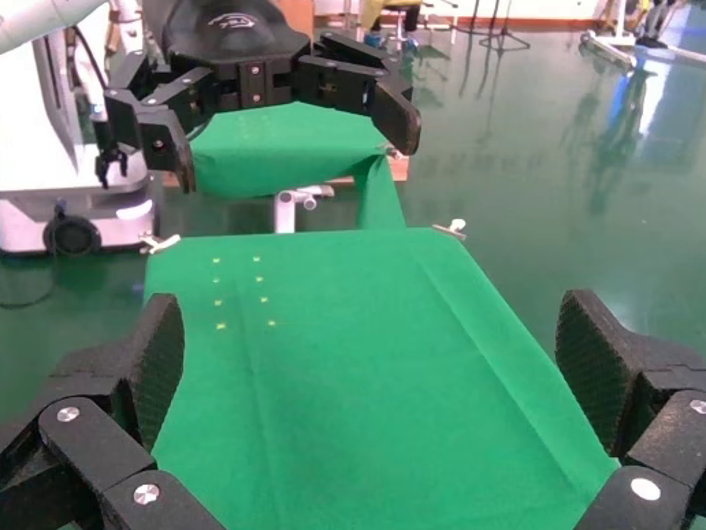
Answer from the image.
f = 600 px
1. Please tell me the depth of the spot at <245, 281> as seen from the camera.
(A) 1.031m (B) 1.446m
(A) 1.031m
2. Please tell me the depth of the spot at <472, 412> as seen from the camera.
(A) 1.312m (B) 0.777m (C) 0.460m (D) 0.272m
(B) 0.777m
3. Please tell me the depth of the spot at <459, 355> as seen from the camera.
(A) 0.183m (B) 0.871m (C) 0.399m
(B) 0.871m
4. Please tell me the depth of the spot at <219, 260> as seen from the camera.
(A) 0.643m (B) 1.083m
(B) 1.083m
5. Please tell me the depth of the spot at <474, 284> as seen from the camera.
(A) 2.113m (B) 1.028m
(B) 1.028m
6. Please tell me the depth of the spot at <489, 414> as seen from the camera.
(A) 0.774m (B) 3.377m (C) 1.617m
(A) 0.774m
